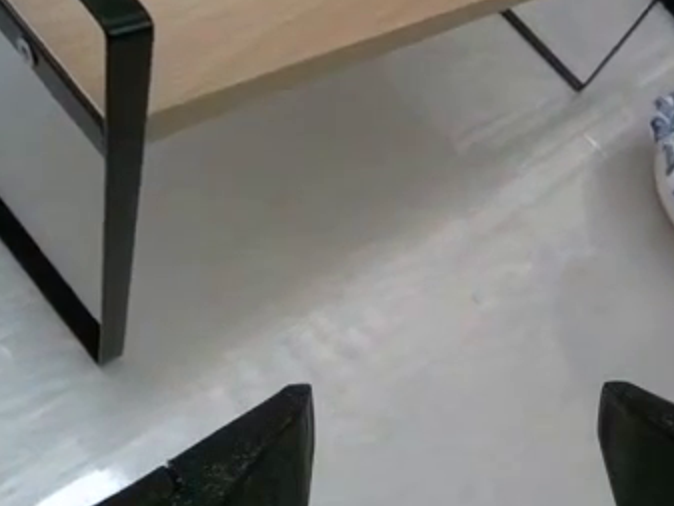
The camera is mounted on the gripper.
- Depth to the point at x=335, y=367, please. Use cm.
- 32.1 cm
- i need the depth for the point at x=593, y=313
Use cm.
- 39.7 cm
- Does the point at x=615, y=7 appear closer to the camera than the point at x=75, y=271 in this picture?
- no
